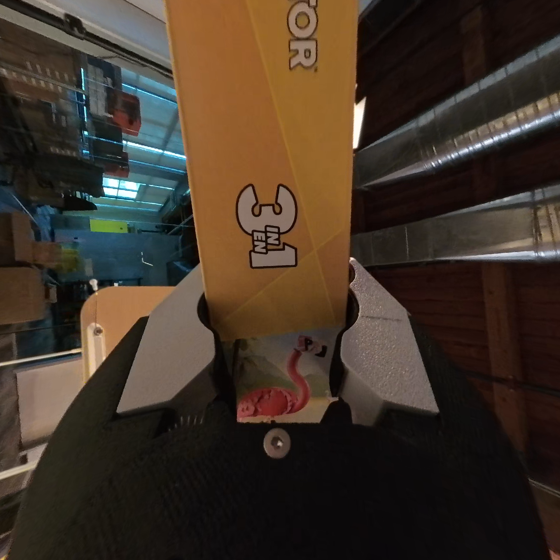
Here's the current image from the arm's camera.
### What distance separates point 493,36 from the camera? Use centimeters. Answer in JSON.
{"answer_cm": 183}

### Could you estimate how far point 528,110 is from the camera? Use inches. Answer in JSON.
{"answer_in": 51}

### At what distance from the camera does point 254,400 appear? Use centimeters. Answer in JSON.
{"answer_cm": 11}

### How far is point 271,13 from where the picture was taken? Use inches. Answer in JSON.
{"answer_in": 3}

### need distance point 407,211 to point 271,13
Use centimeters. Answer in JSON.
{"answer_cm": 277}

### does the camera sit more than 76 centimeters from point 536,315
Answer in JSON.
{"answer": true}

